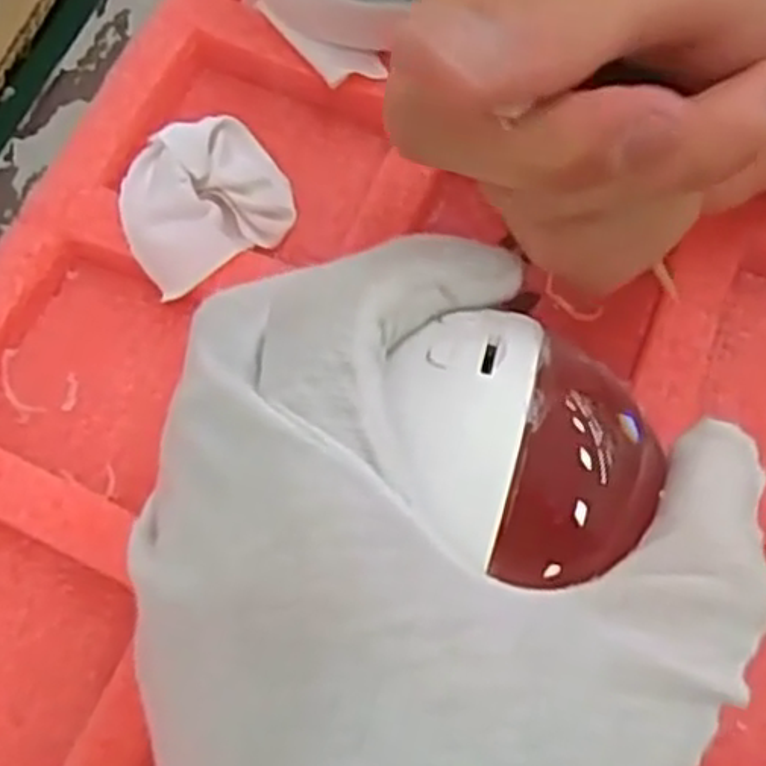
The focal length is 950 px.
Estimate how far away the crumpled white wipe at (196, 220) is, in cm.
24.5
